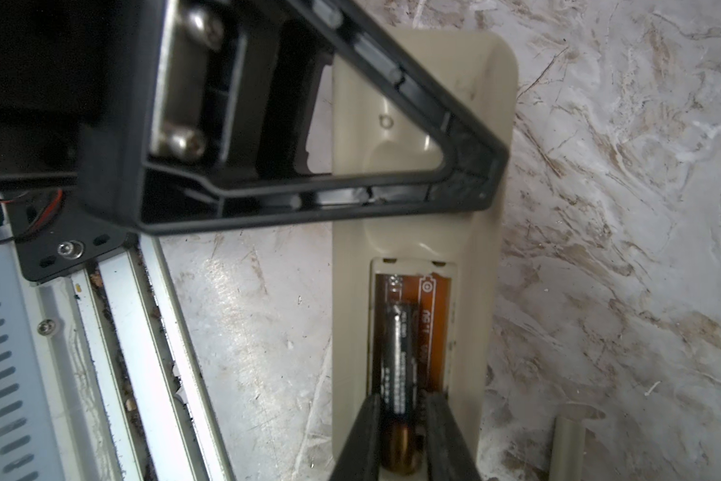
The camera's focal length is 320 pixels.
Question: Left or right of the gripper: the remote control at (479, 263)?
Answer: right

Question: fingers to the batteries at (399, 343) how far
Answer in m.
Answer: 0.020 meters

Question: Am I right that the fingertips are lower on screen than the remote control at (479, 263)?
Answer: yes

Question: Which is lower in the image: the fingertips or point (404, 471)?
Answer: point (404, 471)

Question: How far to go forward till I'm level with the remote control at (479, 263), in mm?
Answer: 13 millimeters

